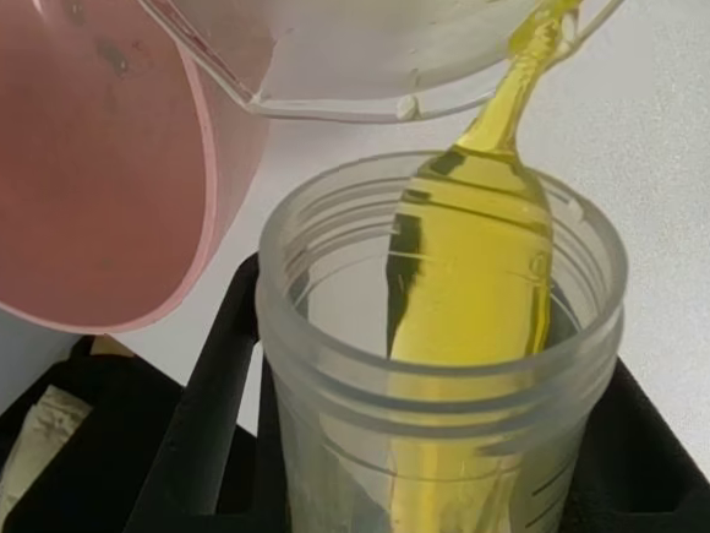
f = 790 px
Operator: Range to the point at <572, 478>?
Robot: 8.6 centimetres
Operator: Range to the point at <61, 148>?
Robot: 25.5 centimetres
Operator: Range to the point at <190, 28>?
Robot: 11.3 centimetres
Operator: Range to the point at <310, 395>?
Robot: 8.3 centimetres
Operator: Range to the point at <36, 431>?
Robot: 97.7 centimetres
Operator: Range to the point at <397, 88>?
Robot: 10.4 centimetres
